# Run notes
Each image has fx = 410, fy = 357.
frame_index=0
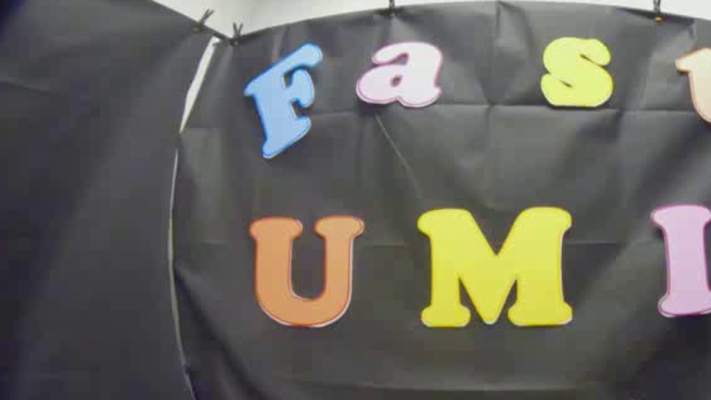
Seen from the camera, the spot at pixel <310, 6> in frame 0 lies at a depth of 130.1 centimetres.
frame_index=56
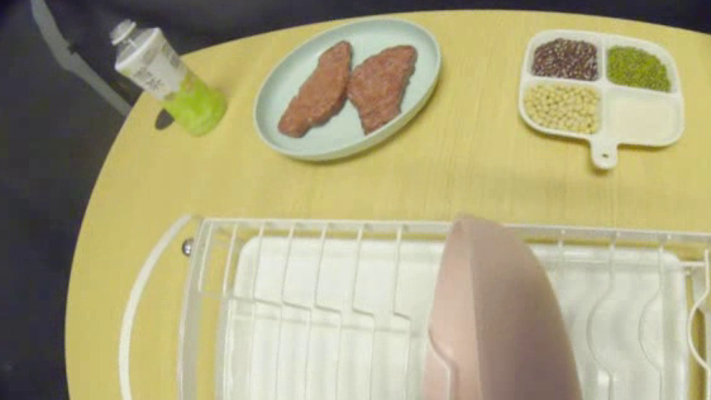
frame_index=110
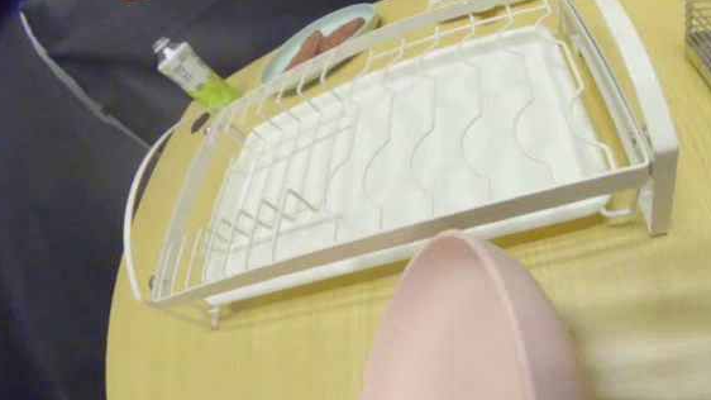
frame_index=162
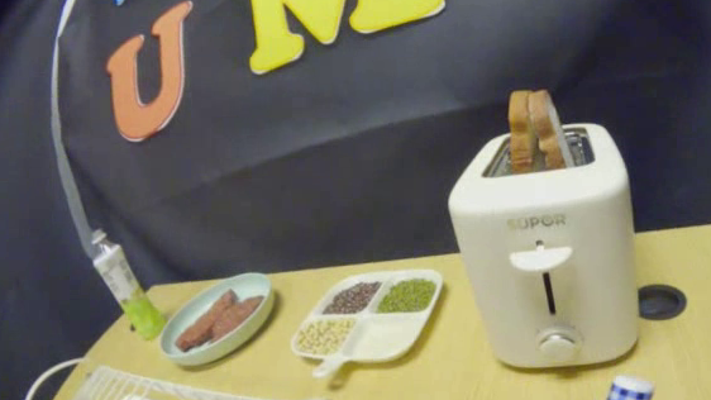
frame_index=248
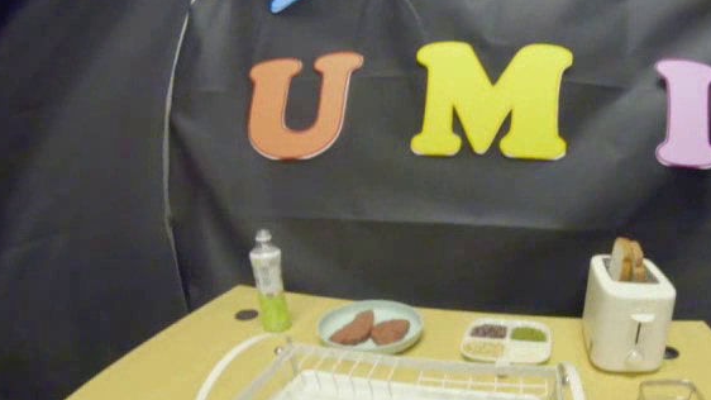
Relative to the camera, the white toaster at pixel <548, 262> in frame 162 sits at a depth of 21.1 centimetres.
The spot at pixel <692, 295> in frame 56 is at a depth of 22.4 centimetres.
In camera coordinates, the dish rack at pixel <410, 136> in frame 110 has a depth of 34.3 centimetres.
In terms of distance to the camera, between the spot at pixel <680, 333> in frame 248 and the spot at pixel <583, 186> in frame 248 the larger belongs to the spot at pixel <583, 186> in frame 248.
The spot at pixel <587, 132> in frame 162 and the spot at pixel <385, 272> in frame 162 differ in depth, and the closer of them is the spot at pixel <587, 132> in frame 162.
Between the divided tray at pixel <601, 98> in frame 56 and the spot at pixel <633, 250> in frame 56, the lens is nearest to the spot at pixel <633, 250> in frame 56.
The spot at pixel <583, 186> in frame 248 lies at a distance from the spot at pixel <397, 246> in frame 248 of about 45.0 centimetres.
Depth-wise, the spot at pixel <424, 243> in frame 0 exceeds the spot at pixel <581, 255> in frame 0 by 13.9 centimetres.
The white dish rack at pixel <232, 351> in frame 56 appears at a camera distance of 34.4 centimetres.
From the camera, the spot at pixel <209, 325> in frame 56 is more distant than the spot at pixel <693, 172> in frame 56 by 9.9 centimetres.
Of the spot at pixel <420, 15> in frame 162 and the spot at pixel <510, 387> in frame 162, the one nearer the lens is the spot at pixel <510, 387> in frame 162.
